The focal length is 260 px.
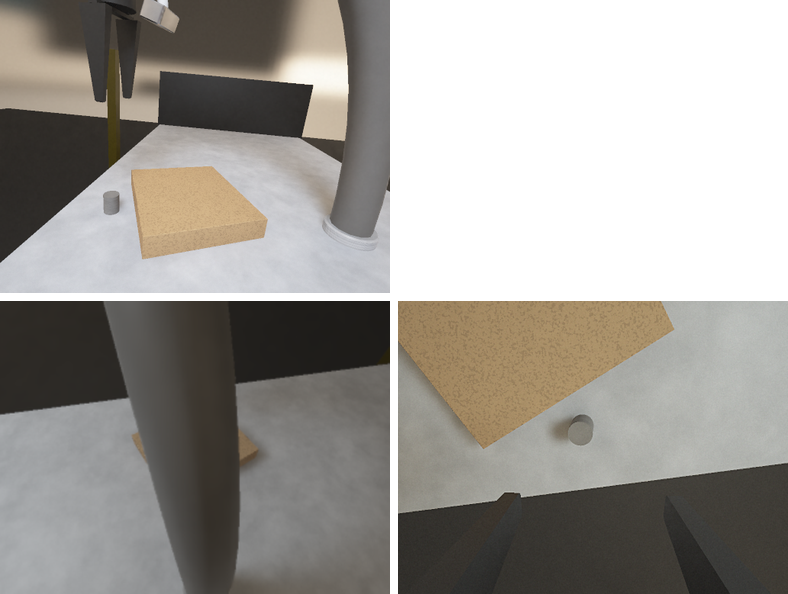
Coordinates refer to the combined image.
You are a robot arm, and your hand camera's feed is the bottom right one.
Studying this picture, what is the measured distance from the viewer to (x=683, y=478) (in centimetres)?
113.1

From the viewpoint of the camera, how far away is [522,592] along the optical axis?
1398mm

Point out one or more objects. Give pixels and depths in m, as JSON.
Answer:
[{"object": "box", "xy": [518, 343], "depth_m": 0.269}, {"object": "cylinder", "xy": [581, 429], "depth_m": 0.304}]

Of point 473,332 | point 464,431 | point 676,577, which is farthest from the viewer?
point 676,577

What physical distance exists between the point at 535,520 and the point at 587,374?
3.532 ft

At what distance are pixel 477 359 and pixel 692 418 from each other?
26.2 centimetres

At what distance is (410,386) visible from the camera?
0.329m

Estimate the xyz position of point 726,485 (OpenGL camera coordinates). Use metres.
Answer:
(0.578, -0.164, -1.135)

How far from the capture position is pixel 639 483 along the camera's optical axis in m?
1.146

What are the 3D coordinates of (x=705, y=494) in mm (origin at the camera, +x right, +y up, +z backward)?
(497, -207, -1154)

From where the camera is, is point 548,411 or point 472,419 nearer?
point 472,419

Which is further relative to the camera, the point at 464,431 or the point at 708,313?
the point at 464,431

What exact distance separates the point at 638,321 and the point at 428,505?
38.5cm

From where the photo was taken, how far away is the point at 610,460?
356mm

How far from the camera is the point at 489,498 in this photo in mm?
384

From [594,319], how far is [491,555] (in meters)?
0.239

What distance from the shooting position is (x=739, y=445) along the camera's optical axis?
34.2 cm

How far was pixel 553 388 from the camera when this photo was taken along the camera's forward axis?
0.932 feet
